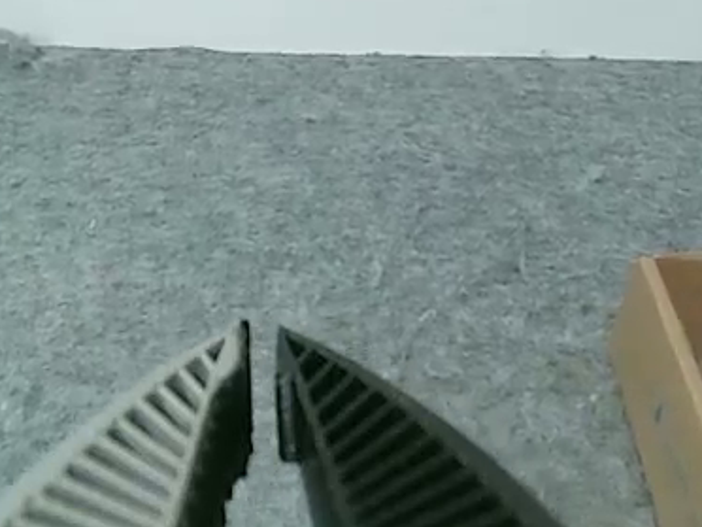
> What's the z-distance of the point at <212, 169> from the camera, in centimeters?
It's roughly 38.0cm from the lens.
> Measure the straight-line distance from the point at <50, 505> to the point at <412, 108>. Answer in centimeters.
That's roughly 34.6cm.
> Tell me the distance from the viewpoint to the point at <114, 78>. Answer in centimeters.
I'd say 43.7cm.
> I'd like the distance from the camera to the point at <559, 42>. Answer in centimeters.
Close to 49.3cm.
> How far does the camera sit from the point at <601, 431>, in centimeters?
Approximately 29.3cm.
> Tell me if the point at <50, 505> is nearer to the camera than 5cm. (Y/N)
N
